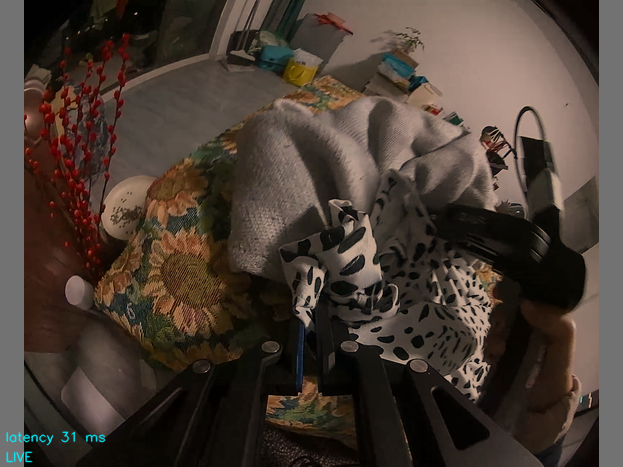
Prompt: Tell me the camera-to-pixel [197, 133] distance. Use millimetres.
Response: 1100 mm.

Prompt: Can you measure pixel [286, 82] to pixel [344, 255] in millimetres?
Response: 2459 mm.

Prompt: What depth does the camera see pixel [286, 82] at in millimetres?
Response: 1841 mm.

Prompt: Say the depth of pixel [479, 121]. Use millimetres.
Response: 1699 mm.

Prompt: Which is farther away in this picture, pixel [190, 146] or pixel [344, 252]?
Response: Pixel [190, 146].

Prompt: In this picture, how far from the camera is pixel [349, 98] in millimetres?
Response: 412 mm.

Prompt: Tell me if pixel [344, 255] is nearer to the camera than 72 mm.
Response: No.

